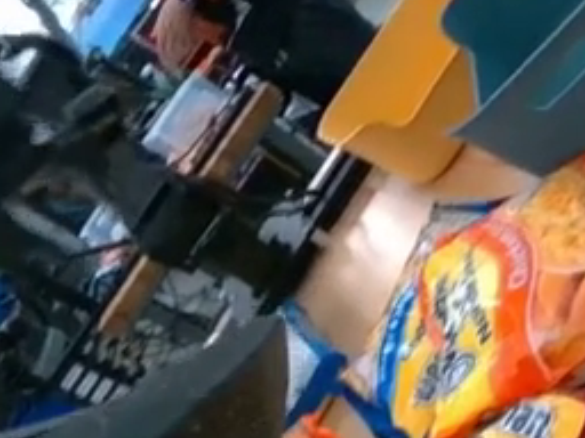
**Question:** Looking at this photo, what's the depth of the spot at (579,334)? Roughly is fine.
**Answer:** 27 cm

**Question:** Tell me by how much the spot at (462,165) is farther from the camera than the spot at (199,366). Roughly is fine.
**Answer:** 47 cm

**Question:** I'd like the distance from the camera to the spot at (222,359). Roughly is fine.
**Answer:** 9 cm

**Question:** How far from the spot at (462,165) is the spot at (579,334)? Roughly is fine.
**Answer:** 31 cm

